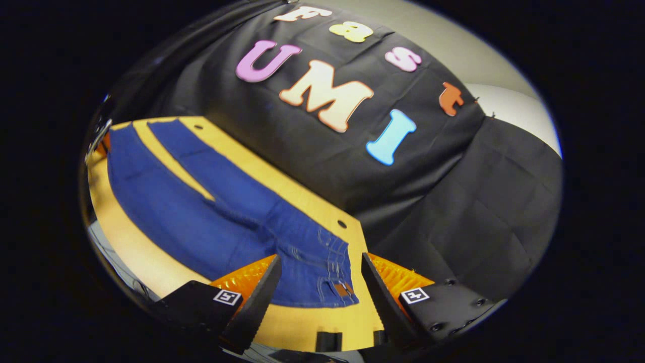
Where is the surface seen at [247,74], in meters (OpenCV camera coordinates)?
(-0.372, -0.618, 0.542)

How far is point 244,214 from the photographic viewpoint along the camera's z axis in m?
0.391

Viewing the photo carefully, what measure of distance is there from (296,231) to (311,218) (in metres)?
0.126

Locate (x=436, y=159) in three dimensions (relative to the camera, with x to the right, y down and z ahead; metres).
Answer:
(0.657, -0.171, 0.764)

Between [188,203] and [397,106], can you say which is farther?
[397,106]

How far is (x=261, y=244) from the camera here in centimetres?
35.2

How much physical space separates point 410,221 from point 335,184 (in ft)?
1.888

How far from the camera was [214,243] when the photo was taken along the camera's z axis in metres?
0.260

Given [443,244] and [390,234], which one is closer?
[443,244]

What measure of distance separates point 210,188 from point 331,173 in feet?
1.781

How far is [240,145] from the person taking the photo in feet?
2.387

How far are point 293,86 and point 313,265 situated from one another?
0.796 metres

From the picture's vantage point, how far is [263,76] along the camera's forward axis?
22.23 inches

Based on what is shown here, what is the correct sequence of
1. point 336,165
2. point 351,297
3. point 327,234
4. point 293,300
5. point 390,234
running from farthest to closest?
point 390,234
point 336,165
point 327,234
point 351,297
point 293,300

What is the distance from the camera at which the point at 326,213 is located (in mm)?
764

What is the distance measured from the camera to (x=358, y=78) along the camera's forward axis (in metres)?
0.582

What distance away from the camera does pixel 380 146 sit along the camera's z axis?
71.4 centimetres
